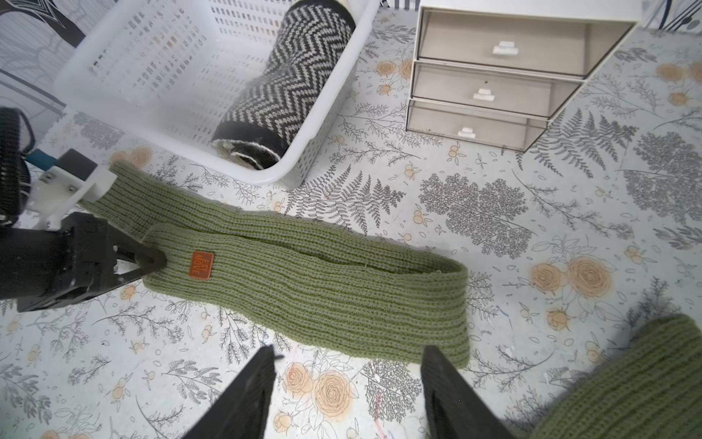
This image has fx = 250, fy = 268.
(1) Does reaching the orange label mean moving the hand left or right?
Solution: left
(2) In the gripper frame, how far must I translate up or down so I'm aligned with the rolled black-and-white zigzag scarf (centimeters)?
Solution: up 8.8 cm
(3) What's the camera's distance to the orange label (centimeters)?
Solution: 31.7 cm
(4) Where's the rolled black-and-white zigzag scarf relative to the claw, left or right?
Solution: left
